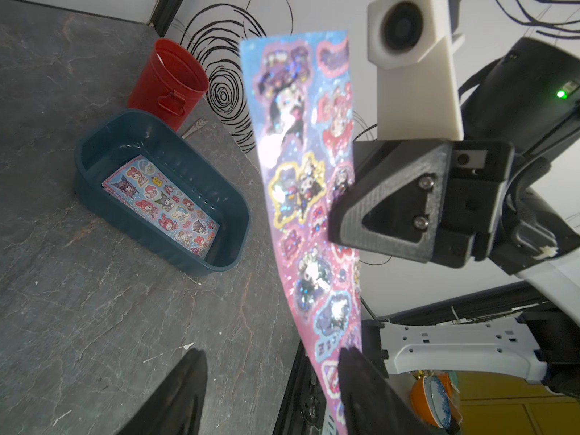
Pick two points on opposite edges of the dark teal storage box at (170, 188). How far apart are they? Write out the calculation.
Physical size ≈ 16.9 cm
Endpoints: (129, 235), (200, 155)
Size in the image = √((200 - 129)² + (235 - 155)²) = 107 px
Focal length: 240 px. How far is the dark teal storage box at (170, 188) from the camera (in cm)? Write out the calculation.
Depth = focal length × physical size / size in the image = 240 × 16.9 / 107 = 37.9 cm
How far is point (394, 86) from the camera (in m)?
0.141
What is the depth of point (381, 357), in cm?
39.1
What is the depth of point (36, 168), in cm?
29.2
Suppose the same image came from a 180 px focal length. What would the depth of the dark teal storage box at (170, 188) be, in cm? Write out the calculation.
Depth = focal length × physical size / size in the image = 180 × 16.9 / 107 = 28.4 cm
